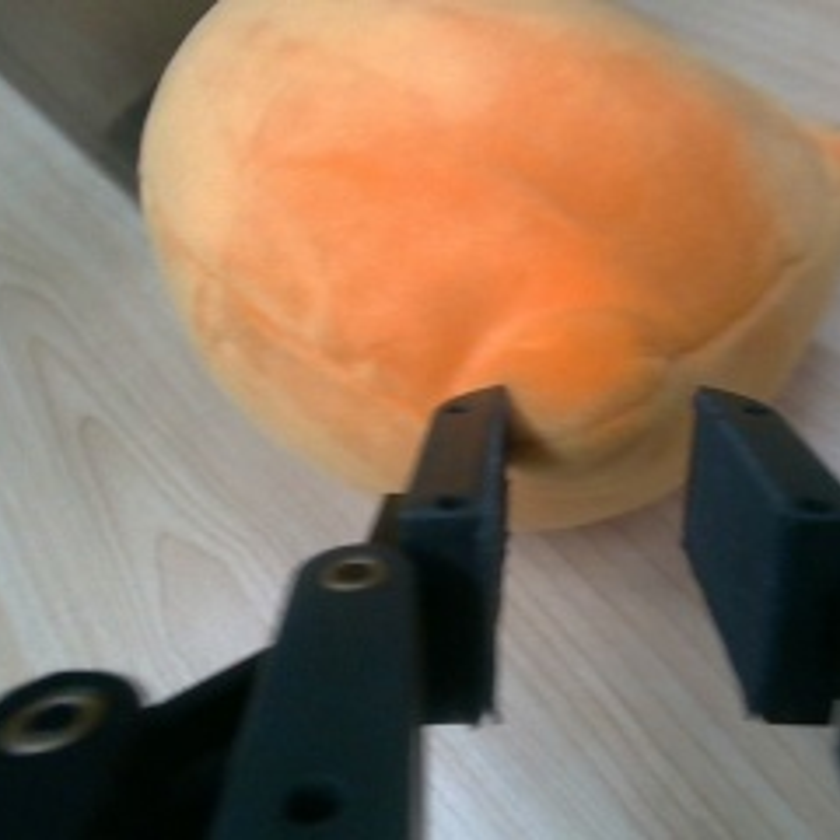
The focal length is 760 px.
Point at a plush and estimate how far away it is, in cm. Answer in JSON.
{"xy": [477, 197], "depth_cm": 13.0}
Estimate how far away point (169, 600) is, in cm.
20.3
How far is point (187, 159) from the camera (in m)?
0.145
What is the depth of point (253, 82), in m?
0.141
